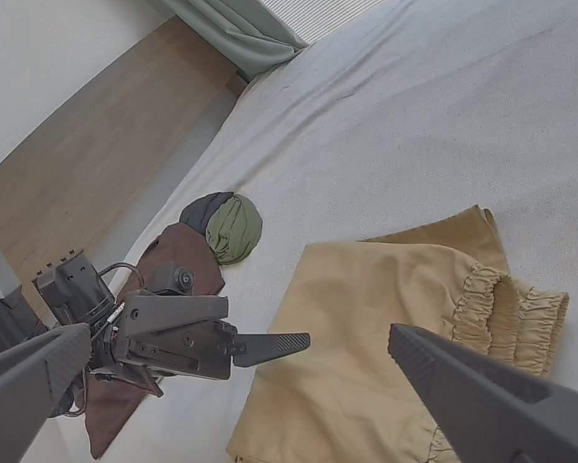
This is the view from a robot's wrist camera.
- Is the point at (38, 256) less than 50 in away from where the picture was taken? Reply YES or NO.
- YES
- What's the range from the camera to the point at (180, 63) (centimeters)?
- 115.2 cm
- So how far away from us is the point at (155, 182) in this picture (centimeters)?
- 104.1 cm
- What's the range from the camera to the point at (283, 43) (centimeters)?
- 116.8 cm
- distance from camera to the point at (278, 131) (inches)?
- 29.6 in
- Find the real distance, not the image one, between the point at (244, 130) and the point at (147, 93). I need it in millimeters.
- 454 mm
